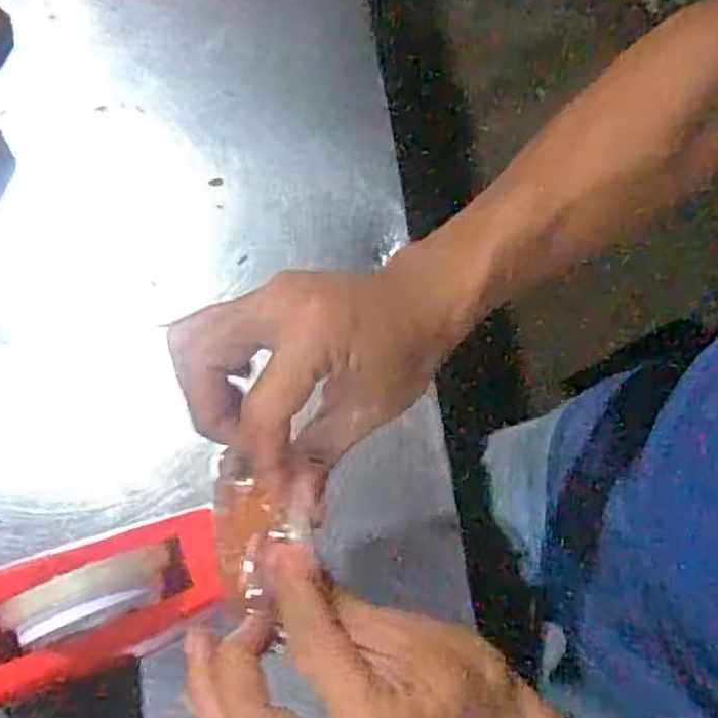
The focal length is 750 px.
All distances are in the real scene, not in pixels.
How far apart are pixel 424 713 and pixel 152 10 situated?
1.788 ft

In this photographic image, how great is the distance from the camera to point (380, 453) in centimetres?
33.3

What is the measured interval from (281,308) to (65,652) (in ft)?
0.76

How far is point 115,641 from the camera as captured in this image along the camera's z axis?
409mm

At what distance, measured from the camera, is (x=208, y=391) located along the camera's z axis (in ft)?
1.02

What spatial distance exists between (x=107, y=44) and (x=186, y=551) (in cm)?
41.0

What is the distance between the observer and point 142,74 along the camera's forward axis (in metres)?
0.59

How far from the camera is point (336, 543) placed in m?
0.31

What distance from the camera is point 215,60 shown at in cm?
59.0

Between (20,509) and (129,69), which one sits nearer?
(20,509)

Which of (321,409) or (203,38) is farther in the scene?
(203,38)

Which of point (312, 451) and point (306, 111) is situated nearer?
point (312, 451)

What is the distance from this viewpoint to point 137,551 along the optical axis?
430 mm

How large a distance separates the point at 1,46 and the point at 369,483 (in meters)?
0.47

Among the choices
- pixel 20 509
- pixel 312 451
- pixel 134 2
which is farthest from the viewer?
pixel 134 2

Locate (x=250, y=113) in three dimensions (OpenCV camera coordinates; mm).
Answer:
(-88, -195, 591)

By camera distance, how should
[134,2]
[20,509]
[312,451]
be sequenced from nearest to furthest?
[312,451] < [20,509] < [134,2]

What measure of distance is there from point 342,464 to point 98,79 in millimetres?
431

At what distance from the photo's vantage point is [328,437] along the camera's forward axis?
1.054ft

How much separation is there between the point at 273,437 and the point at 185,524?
165 mm

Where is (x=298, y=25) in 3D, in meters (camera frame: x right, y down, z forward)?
(-0.050, -0.272, 0.606)

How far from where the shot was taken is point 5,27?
0.57m

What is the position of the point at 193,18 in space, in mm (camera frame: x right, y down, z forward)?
(-135, -274, 595)
